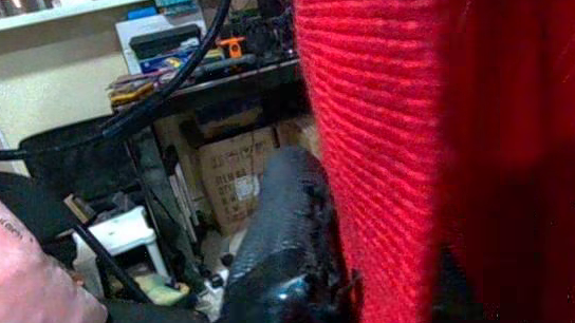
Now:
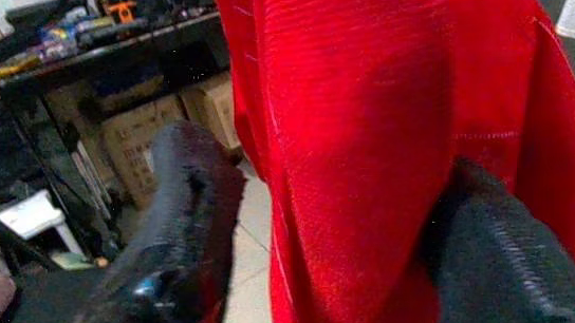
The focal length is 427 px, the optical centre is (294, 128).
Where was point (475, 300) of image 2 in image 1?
out of view
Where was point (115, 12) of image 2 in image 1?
[226, 46]
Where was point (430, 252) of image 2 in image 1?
out of view
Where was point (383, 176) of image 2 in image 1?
out of view
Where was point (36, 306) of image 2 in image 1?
out of view
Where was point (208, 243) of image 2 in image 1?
on the gripper
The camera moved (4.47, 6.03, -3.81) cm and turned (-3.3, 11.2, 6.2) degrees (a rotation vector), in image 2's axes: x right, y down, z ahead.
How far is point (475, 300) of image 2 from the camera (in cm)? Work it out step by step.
Same point in image 1: out of view, so can't triangulate
Depth by eye ~ 6.8 cm
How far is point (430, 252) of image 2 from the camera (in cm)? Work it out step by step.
Same point in image 1: out of view, so can't triangulate
Depth by eye ~ 7.7 cm
